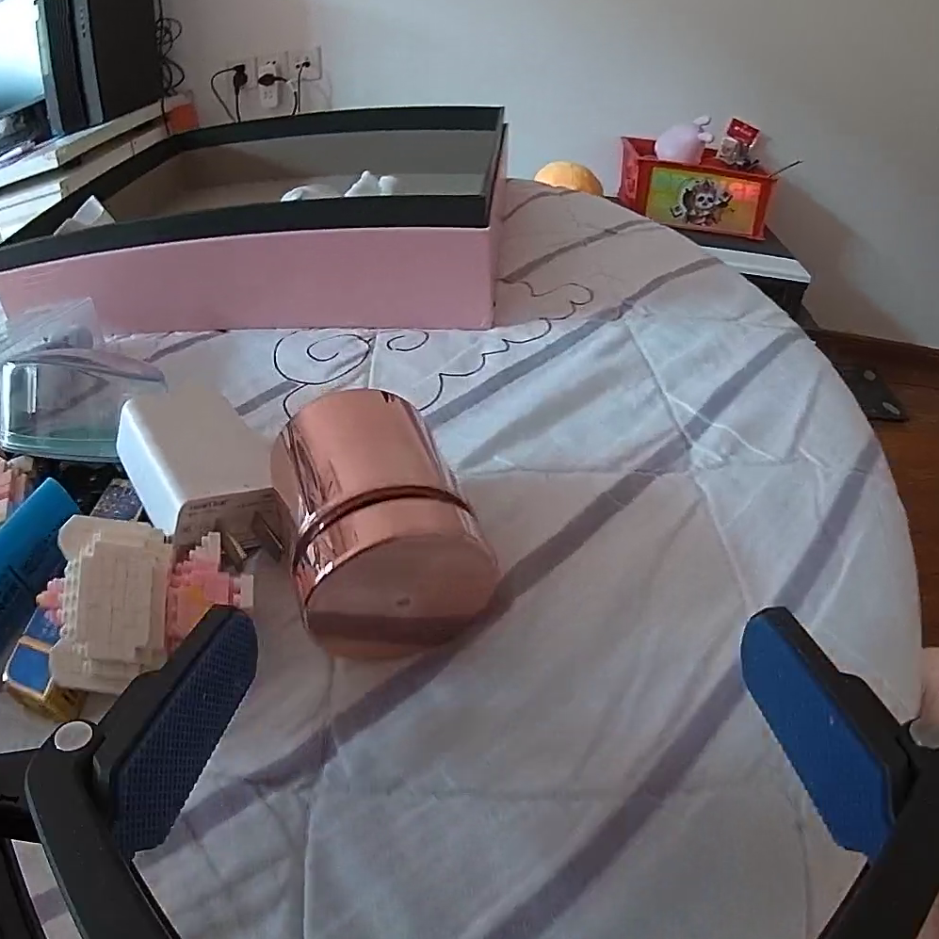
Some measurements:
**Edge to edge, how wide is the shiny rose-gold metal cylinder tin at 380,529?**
0.037 metres

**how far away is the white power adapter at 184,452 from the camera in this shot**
0.145 metres

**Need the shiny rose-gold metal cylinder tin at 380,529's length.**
0.065 metres

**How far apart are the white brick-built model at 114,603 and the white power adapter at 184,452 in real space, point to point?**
0.051 metres

